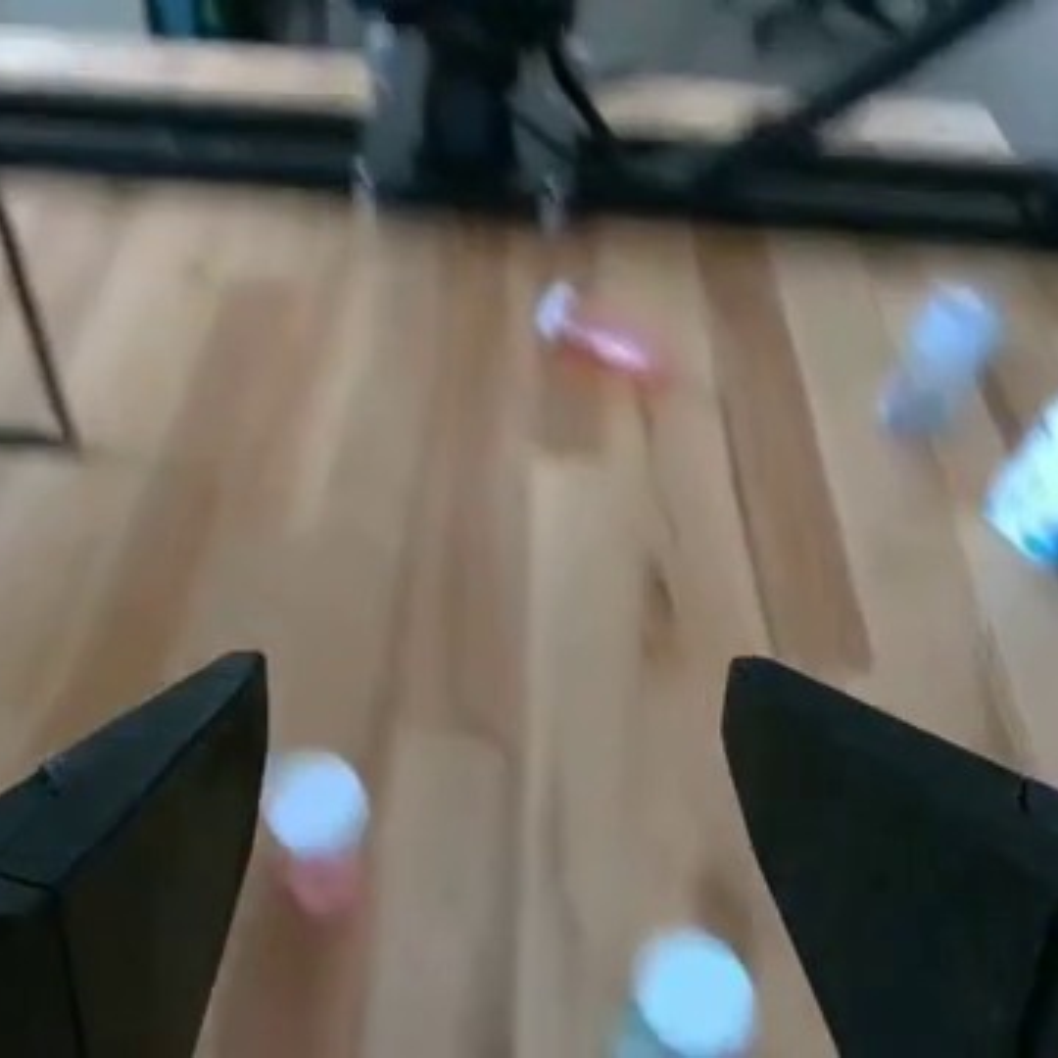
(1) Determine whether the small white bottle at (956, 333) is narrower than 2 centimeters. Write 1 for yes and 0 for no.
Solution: 0
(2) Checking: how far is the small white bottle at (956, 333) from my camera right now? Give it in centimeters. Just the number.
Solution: 40.3
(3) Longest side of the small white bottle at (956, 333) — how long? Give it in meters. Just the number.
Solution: 0.068
